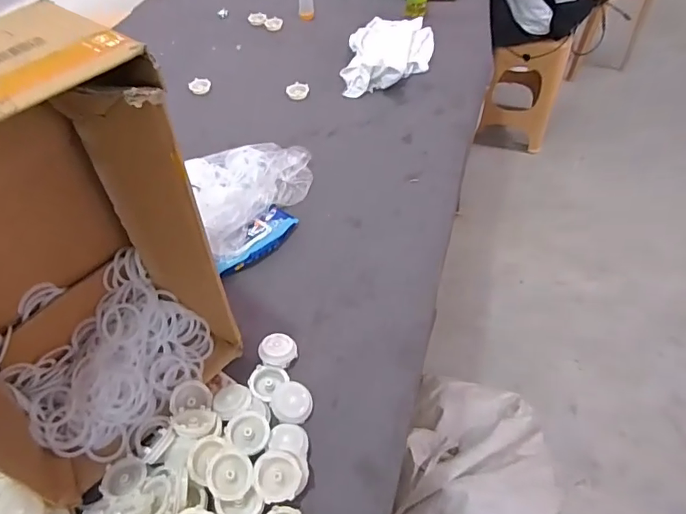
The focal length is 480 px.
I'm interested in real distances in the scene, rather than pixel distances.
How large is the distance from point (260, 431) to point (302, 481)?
0.086 meters

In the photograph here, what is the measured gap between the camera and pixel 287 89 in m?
1.258

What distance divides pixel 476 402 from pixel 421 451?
9.51 inches

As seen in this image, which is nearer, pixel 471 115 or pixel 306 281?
pixel 306 281

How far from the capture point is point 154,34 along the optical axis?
4.902ft

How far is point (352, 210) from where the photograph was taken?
96.7 centimetres

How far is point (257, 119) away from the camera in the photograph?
1209 mm

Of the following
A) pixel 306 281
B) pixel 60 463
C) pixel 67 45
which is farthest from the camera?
pixel 306 281

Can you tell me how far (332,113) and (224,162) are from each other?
0.361 m

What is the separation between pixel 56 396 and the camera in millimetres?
646

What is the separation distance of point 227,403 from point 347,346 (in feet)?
0.682

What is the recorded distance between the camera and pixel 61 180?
56.8 cm

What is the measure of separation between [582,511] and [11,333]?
1396mm

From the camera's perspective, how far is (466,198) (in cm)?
198.1

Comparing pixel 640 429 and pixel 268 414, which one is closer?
pixel 268 414

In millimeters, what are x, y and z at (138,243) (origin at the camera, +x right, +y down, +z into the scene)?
(-290, -19, 643)

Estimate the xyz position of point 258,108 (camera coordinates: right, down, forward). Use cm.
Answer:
(-22.8, -39.5, 124.2)

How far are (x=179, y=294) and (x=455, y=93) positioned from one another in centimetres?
89.8

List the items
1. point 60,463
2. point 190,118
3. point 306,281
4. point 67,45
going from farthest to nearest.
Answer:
1. point 190,118
2. point 306,281
3. point 60,463
4. point 67,45

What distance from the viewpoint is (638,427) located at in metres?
1.454

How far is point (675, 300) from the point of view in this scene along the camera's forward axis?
1.745 metres

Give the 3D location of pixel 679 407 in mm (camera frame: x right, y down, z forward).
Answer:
(1014, 461, 1591)

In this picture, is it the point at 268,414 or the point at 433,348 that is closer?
the point at 268,414
